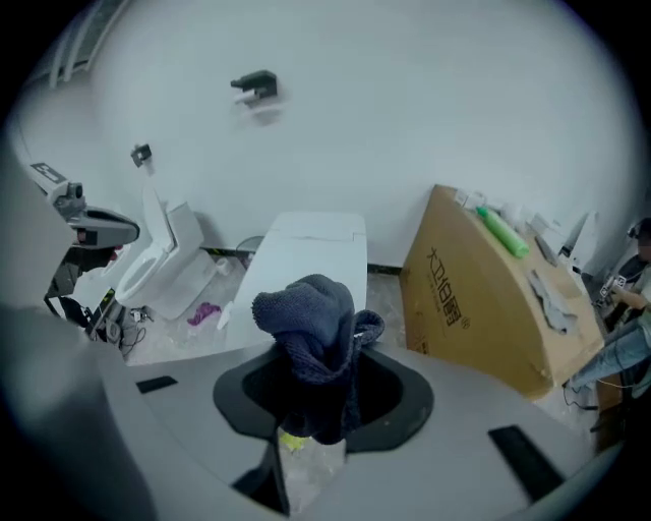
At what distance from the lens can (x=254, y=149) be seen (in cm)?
62.2

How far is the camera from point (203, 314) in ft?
2.729

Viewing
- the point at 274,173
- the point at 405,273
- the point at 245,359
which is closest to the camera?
the point at 245,359

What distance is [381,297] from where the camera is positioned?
0.938 m

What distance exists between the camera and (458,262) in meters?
0.408

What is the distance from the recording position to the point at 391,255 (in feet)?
3.091

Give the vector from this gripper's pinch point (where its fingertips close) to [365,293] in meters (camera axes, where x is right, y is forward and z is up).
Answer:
(0.113, 0.296, -0.033)

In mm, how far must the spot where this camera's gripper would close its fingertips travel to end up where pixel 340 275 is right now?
346

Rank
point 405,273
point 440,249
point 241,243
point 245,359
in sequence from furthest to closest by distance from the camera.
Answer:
1. point 241,243
2. point 405,273
3. point 440,249
4. point 245,359

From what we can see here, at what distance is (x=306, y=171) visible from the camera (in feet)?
2.223

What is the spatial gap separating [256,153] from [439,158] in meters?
0.855

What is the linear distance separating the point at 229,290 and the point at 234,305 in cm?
76.8

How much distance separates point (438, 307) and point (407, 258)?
18.59 inches

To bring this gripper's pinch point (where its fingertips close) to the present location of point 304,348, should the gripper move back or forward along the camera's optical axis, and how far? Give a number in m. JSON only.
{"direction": "back", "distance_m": 0.031}

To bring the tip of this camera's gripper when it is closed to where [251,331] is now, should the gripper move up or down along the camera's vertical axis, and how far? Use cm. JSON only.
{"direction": "down", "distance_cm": 12.0}

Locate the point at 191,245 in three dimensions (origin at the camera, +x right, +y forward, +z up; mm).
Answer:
(-904, 838, 106)

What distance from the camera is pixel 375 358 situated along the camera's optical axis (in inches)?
2.72

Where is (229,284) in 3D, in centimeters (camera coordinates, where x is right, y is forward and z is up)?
(-73.2, 104.6, -17.3)

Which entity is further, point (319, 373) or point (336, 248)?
point (336, 248)

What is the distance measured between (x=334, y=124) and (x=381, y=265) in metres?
0.845

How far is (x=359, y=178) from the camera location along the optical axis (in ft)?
2.160

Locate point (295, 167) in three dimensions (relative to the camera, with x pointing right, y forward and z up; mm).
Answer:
(-149, 671, 457)

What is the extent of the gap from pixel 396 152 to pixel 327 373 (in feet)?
2.506

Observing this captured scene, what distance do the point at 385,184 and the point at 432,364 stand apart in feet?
2.490

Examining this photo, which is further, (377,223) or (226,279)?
(226,279)

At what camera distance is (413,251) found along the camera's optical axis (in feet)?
2.674
